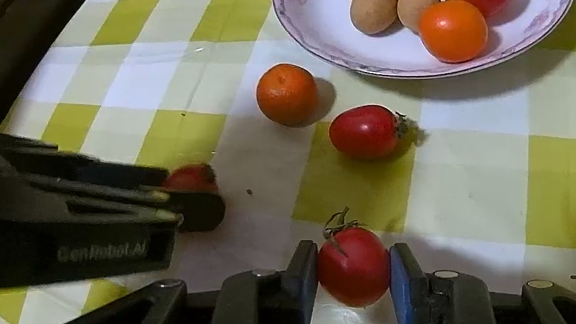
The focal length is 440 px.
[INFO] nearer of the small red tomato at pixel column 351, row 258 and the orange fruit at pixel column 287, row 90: the small red tomato
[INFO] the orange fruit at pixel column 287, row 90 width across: 34 mm
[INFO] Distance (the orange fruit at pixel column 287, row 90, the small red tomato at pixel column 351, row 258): 113 mm
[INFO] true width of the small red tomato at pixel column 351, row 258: 26 mm
